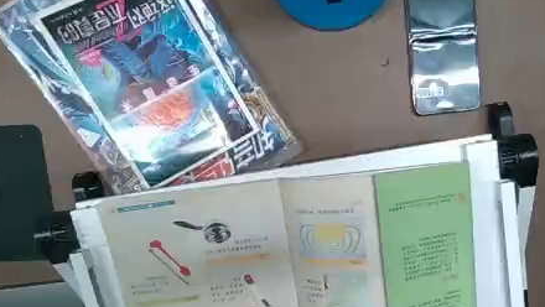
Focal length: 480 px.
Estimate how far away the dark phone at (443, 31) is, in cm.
52.2
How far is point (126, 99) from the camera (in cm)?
50.6
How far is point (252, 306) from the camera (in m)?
0.46
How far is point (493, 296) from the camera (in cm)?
46.8
